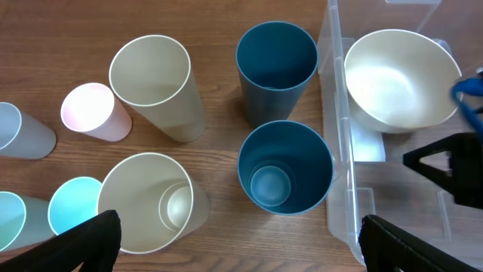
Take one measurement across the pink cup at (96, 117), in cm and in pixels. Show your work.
Real span: about 7.5 cm
Edge pixels: (91, 135), (105, 86)
Apparent span = sqrt((105 - 91)^2 + (135 - 86)^2) = 51 px
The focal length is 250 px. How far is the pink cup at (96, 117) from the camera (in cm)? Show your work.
Depth = focal length * real span / apparent span = 250 * 7.5 / 51 = 36.8 cm
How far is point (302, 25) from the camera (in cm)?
48.1
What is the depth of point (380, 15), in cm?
39.7
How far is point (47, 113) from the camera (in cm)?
43.9
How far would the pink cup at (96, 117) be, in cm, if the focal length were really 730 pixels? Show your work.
Depth = focal length * real span / apparent span = 730 * 7.5 / 51 = 107.4 cm
